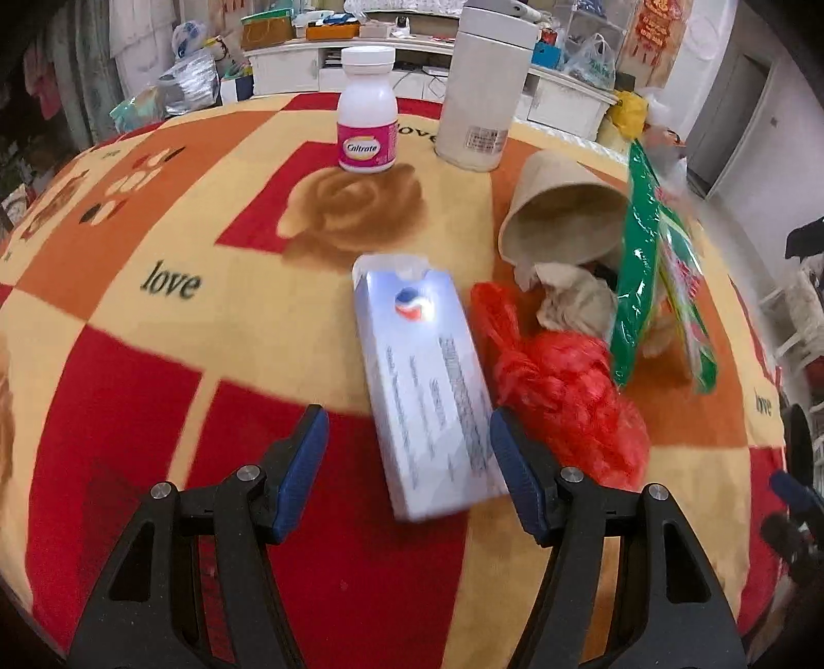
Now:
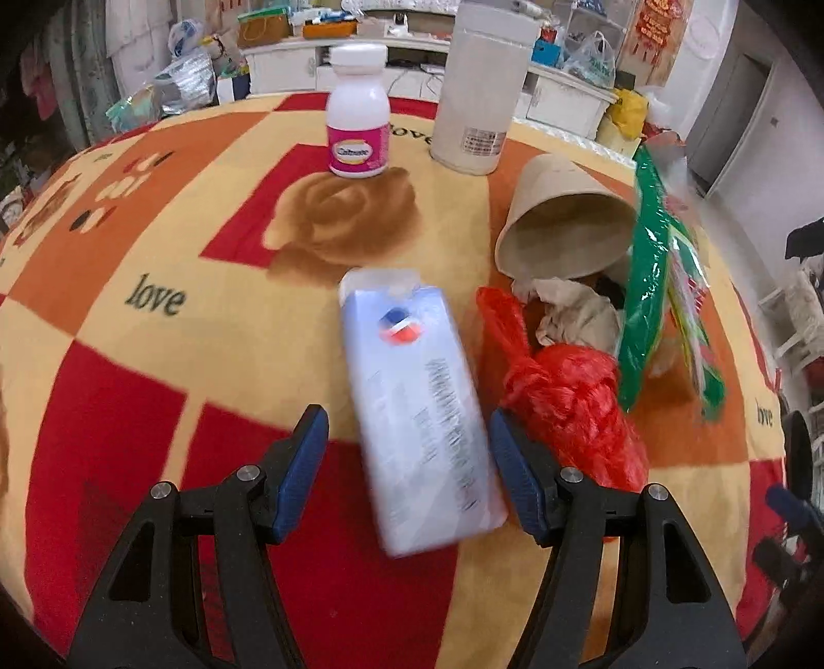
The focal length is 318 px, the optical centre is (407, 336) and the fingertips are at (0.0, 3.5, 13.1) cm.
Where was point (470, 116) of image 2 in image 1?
[474, 115]
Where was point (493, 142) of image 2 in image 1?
[495, 140]
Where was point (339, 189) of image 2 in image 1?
[348, 183]
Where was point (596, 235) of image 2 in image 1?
[593, 225]
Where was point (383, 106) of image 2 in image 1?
[391, 105]
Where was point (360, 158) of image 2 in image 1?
[369, 154]
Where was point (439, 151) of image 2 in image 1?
[442, 149]
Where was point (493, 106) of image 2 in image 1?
[495, 107]
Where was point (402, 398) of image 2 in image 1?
[411, 371]
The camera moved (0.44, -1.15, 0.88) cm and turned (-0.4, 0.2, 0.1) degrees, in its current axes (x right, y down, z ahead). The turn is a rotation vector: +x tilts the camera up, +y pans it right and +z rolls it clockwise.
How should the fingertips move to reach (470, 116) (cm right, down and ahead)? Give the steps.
Same point in image 1: (474, 115)
Lens distortion: too large to triangulate
Depth ~ 20.4 cm
Right of the camera ~ 5.0 cm
Down from the camera ~ -17.4 cm
Offset = (right, down, depth) - fingertips = (5.0, -17.4, 20.4) - (0.0, 3.5, 13.1) = (5.0, -20.9, 7.3) cm
Between the fingers? no
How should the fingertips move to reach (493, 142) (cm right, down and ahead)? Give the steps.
Same point in image 1: (495, 140)
Lens distortion: too large to triangulate
Depth ~ 22.4 cm
Right of the camera ~ 7.2 cm
Down from the camera ~ -16.2 cm
Offset = (right, down, depth) - fingertips = (7.2, -16.2, 22.4) - (0.0, 3.5, 13.1) = (7.2, -19.7, 9.3) cm
Between the fingers? no
